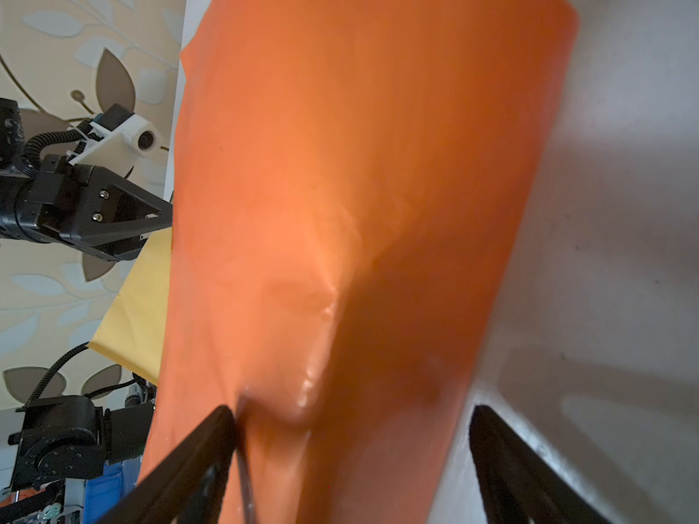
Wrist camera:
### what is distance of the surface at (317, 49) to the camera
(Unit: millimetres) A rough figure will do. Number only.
64

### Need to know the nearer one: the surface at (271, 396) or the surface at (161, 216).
surface at (271, 396)

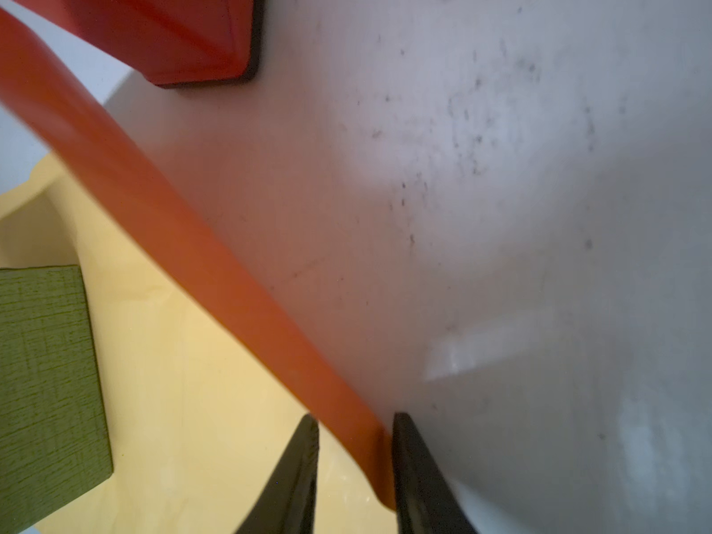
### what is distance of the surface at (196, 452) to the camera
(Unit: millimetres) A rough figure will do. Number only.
144

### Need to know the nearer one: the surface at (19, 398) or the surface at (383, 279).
surface at (383, 279)

